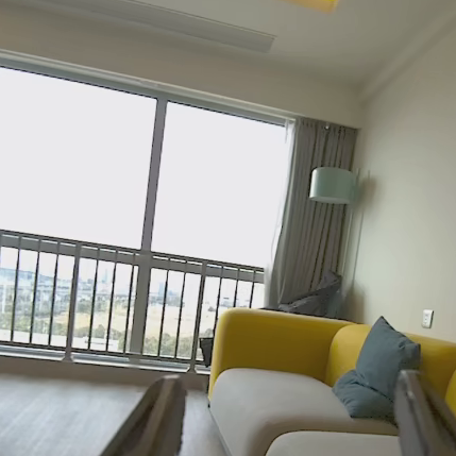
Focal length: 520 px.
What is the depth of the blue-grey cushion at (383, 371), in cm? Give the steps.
Physical size ≈ 30.9 cm
Edges: (354, 417), (406, 336)
Size in the image = sqrt((406 - 354)^2 + (417 - 336)^2) = 96 px
Depth = focal length * physical size / size in the image = 520 * 30.9 / 96 = 167.4 cm
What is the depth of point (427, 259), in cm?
215.7
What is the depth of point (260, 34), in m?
2.80
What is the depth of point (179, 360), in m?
3.40
